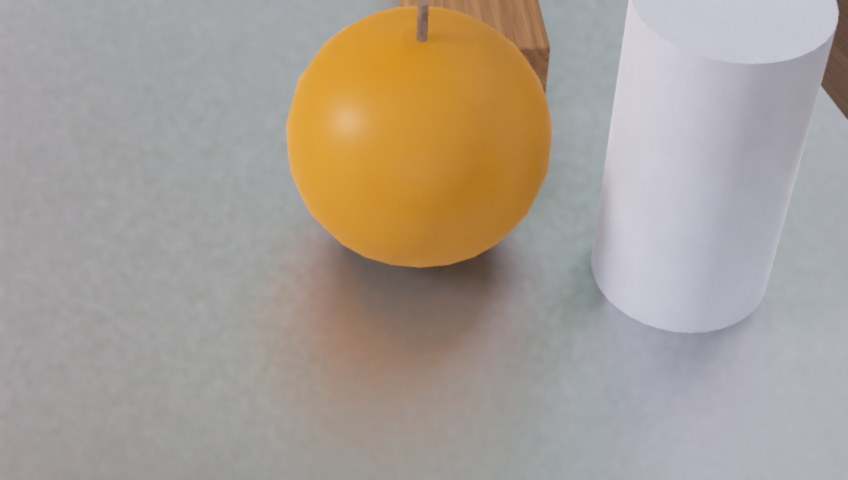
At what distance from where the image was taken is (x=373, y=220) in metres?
0.340

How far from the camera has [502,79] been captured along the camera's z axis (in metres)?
0.340

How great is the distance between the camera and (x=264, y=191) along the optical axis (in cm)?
39.0

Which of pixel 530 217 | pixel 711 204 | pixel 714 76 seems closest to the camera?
pixel 714 76

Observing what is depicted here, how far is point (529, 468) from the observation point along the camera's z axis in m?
0.329

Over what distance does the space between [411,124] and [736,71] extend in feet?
0.237

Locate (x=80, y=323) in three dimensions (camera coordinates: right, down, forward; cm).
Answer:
(-8.2, 2.0, 35.6)

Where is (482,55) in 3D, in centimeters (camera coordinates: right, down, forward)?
(1.3, -4.2, 34.1)

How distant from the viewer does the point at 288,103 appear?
41.6 centimetres

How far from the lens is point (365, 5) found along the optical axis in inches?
17.69

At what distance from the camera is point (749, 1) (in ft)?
1.038

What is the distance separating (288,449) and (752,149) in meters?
0.120

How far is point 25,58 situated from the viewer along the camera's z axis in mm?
427

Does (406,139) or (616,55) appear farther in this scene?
(616,55)

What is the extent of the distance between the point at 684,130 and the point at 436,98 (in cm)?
5.5

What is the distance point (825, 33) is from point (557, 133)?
0.366ft

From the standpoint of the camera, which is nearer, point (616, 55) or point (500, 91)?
point (500, 91)

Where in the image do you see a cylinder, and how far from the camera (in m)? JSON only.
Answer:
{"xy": [705, 154], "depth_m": 0.319}
